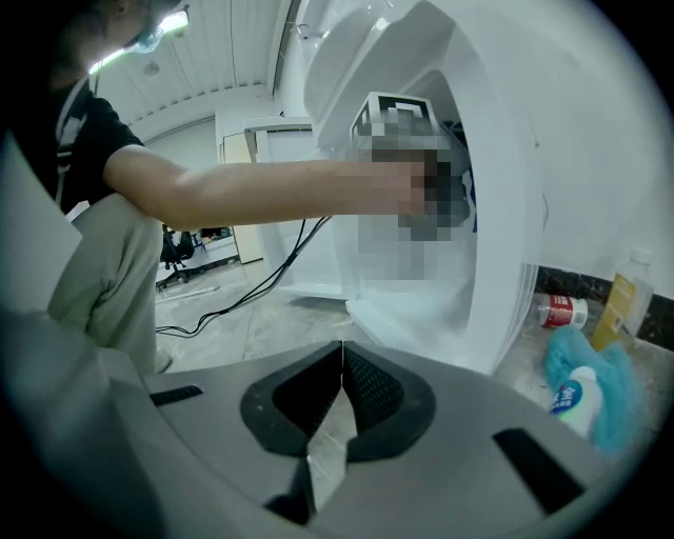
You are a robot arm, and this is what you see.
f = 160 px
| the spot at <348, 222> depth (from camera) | 31.6 cm |
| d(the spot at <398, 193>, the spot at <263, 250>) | 43.0 cm |
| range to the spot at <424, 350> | 19.7 cm |
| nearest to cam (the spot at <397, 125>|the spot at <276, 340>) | The spot at <397, 125> |
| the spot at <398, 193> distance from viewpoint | 13.9 cm |
